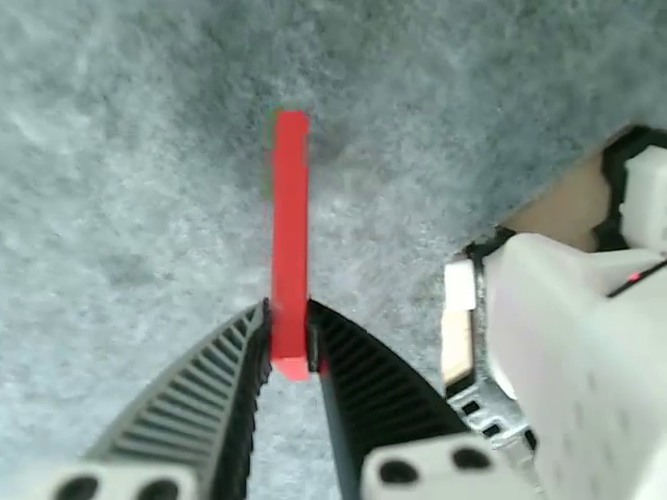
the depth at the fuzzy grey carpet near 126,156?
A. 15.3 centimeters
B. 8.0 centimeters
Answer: A
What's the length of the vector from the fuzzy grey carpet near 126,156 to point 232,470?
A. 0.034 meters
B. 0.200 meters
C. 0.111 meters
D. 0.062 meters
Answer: C
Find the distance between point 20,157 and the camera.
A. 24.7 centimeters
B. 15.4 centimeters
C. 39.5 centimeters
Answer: B
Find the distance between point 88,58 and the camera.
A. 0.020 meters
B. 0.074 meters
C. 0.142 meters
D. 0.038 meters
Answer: C
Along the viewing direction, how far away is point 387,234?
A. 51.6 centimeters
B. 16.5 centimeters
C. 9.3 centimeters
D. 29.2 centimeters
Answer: B
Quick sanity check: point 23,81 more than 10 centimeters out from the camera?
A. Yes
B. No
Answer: A
